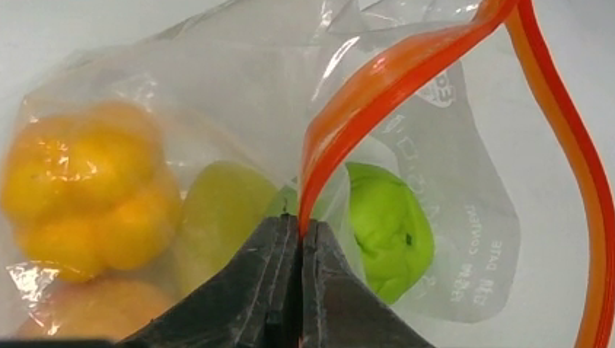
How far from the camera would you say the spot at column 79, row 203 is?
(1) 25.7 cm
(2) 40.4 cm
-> 1
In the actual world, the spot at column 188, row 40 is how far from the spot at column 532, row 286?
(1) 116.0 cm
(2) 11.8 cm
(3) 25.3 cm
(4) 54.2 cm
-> 3
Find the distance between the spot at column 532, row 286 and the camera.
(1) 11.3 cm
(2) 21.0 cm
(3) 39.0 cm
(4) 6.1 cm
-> 3
